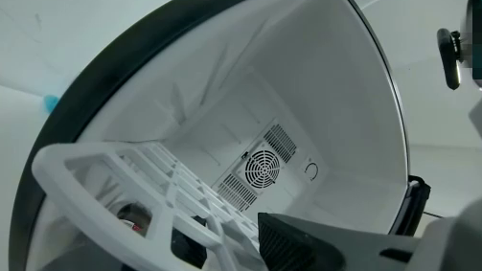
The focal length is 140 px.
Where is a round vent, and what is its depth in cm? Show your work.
Pixel: (263, 169)
Opposite edges: (262, 149), (262, 188)
Size in pixels = 188 − 149 = 39 px
Physical size ≈ 8.3 cm
Distance = focal length × physical size ÷ size in pixels = 140 × 8.3 ÷ 39 = 29.8 cm
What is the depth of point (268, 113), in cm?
28.0
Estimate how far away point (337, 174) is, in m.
0.313
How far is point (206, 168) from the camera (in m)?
0.263
